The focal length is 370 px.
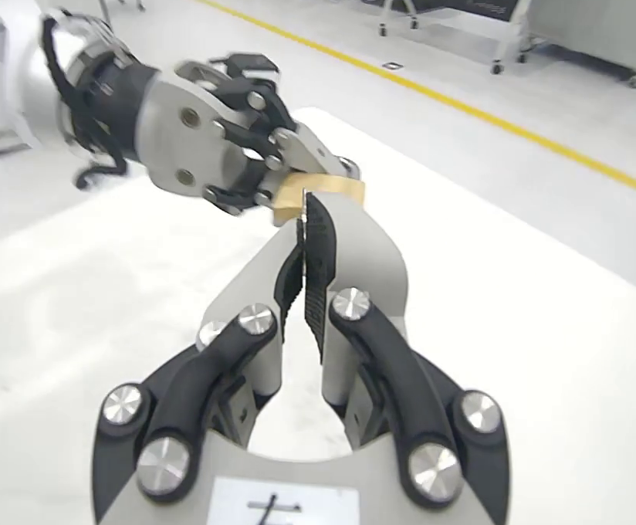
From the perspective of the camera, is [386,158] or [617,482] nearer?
[617,482]

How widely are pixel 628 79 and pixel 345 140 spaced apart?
2.787m

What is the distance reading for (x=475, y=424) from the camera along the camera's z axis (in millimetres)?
72

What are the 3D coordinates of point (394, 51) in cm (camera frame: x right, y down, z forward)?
(58.1, -153.8, 254.3)

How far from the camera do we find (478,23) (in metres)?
2.914

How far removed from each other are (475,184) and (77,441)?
64.63 inches

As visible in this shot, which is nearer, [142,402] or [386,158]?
[142,402]

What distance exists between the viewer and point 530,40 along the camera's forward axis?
2.549 metres

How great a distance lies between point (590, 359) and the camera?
1.098 feet

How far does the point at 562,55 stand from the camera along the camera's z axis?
2467mm

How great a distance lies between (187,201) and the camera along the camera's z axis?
45.8 cm

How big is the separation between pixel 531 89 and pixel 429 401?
8.710ft

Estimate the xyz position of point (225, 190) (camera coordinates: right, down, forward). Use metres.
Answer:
(-0.052, -0.042, 0.207)

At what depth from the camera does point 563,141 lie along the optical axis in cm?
179.8

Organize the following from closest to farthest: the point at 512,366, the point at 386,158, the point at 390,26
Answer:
the point at 512,366, the point at 386,158, the point at 390,26

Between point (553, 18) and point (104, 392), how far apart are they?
3193 mm

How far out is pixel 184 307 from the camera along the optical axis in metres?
0.361
